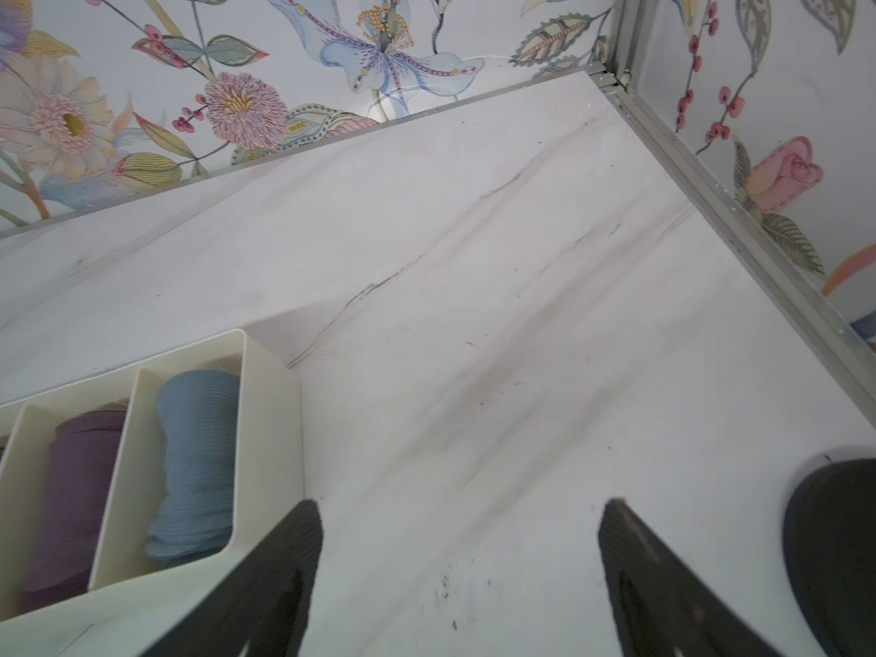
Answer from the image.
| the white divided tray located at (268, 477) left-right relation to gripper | left |
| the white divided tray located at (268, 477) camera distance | 20.7 centimeters |
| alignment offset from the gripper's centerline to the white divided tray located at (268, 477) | 10.4 centimeters to the left, 8.4 centimeters down |
